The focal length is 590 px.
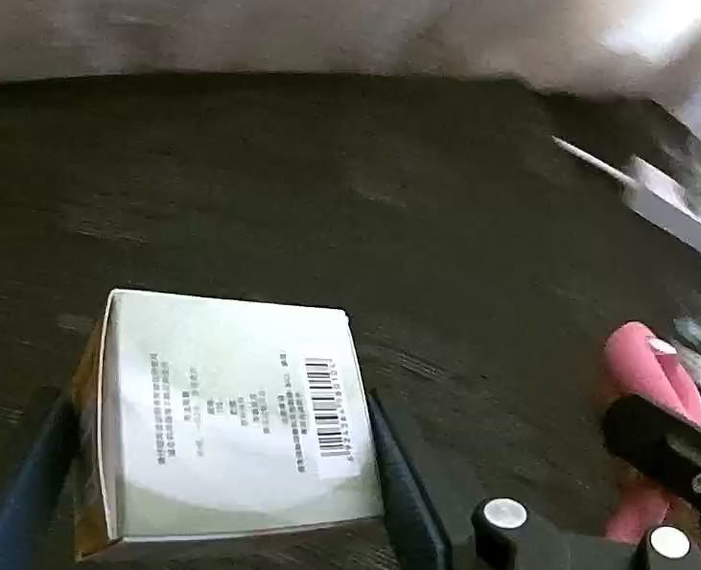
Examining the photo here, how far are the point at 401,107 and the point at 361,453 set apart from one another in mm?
347

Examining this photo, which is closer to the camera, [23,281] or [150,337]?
[150,337]

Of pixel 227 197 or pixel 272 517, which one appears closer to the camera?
pixel 272 517

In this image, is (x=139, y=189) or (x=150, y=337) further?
(x=139, y=189)

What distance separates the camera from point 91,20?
0.285 metres

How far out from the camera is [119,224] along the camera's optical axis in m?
0.274

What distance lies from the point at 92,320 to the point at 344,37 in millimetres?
250

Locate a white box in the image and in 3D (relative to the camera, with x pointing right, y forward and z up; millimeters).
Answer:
[237,423], at (-17, 88, -22)

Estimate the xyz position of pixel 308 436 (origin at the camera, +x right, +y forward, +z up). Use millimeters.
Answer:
(-6, 93, -24)

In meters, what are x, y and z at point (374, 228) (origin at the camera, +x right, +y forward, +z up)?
(0.014, 0.339, 0.032)

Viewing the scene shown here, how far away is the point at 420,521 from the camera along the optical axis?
8.4 cm

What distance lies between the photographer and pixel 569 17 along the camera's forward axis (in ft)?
1.388

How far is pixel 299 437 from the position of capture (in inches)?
3.63

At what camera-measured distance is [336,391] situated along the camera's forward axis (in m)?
0.100

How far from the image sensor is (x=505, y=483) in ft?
0.947

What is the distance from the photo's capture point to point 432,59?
17.19 inches

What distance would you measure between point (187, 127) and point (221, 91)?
43 millimetres
